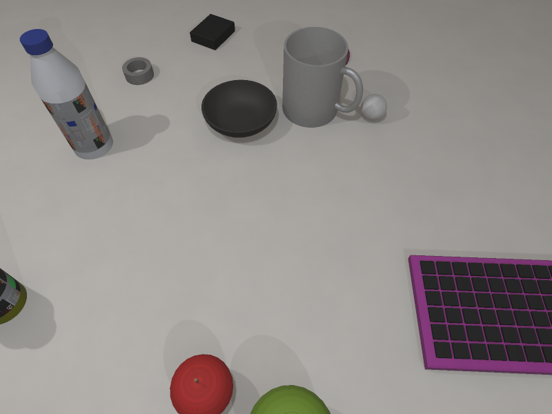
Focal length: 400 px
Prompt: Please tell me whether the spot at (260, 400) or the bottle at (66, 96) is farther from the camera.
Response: The bottle at (66, 96)

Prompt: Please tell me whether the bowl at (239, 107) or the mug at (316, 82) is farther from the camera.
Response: The bowl

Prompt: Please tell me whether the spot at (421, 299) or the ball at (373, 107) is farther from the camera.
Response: The ball at (373, 107)

